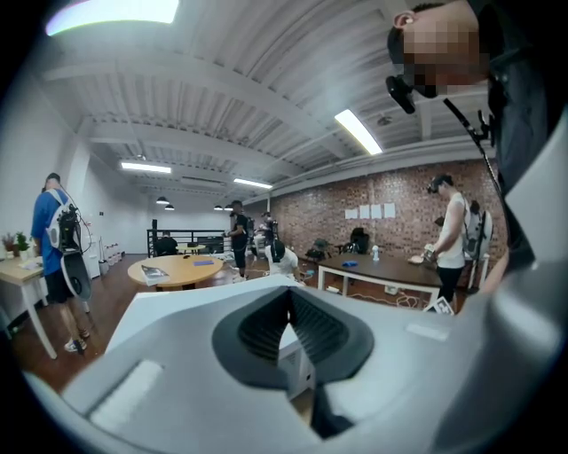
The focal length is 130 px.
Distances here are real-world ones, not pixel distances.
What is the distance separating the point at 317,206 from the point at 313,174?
88.7cm

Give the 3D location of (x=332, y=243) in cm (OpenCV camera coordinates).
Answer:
(123.0, 54.9, 327.3)

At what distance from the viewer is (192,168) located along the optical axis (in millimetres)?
3441

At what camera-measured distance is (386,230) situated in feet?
7.605

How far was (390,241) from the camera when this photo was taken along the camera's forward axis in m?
2.234

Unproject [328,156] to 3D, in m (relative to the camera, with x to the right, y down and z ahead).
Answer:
(1.135, -1.665, 3.109)

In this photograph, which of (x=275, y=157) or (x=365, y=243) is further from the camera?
(x=275, y=157)

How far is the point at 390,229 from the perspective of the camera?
225.4cm

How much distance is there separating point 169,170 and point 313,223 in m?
3.834

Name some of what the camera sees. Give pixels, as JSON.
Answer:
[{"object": "microwave", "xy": [297, 359]}]

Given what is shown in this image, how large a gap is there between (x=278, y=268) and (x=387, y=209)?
2.411m

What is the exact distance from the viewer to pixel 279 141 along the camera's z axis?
2.568 m

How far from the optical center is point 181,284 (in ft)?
2.535

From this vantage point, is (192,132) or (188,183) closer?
(192,132)

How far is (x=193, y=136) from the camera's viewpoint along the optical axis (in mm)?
2010

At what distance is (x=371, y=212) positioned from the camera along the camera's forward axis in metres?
2.577

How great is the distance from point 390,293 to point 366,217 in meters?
1.585

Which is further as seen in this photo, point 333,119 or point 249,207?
point 249,207
